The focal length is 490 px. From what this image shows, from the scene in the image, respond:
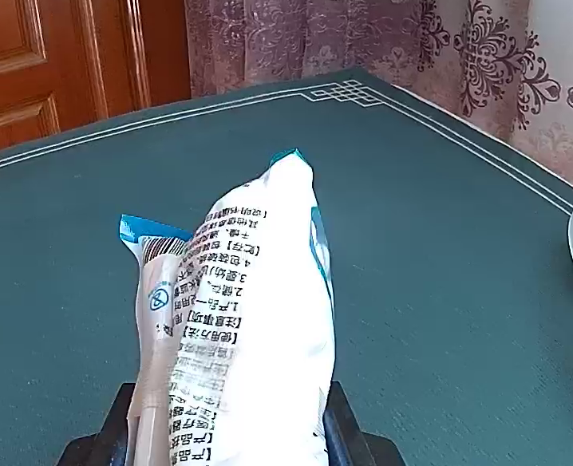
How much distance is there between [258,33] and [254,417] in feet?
1.600

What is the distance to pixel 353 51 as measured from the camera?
56.7 centimetres

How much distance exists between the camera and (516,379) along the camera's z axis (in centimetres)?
21.9

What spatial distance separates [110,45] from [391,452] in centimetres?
82.2

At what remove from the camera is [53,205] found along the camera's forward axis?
33.3 centimetres

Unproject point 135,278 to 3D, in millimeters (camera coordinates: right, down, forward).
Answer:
(-86, 25, 271)

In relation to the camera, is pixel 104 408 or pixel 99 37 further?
pixel 99 37

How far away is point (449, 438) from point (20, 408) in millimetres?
195

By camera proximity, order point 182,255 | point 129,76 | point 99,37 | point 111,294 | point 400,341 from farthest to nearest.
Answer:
point 129,76
point 99,37
point 111,294
point 400,341
point 182,255

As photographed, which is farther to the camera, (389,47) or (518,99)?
(389,47)

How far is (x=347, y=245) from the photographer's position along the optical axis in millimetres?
303

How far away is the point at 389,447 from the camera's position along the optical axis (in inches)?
3.60

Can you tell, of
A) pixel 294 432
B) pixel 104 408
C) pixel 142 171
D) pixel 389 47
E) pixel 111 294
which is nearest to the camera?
pixel 294 432

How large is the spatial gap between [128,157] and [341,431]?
0.347m

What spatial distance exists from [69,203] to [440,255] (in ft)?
0.848

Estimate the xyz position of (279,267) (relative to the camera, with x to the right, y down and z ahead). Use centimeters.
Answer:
(-0.1, 0.7, 10.4)

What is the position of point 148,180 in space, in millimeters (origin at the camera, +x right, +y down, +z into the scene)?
(-104, -40, 362)

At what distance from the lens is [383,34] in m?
0.560

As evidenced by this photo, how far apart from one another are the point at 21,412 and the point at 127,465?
14.5 centimetres

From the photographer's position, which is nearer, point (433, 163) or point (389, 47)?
point (433, 163)

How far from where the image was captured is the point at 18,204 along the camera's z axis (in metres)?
0.333

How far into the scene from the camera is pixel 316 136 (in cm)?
43.0

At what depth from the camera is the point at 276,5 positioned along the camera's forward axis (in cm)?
49.1
